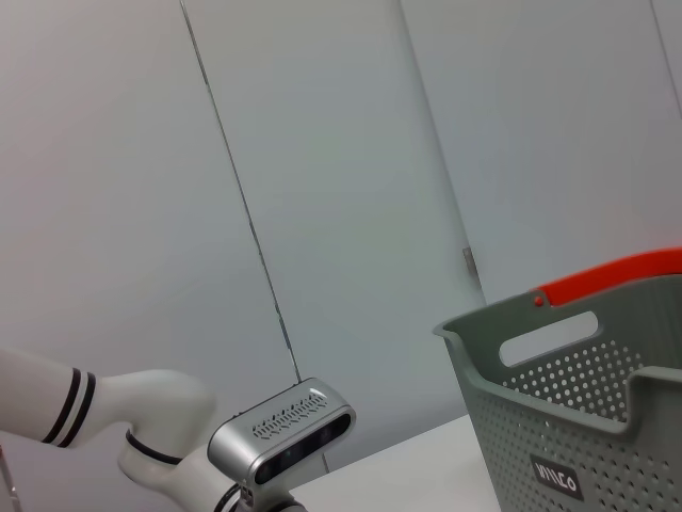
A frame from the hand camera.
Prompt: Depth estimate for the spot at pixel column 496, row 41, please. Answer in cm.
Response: Depth: 79.0 cm.

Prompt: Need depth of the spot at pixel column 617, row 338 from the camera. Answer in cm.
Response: I'd estimate 64.0 cm.

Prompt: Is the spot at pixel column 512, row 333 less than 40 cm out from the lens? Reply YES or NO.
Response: NO

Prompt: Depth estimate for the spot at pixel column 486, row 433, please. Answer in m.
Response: Estimated at 0.551 m.

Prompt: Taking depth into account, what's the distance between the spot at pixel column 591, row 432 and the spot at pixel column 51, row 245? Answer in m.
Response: Roughly 0.735 m.

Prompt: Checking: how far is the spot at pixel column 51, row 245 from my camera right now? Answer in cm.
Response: It's 87.0 cm away.

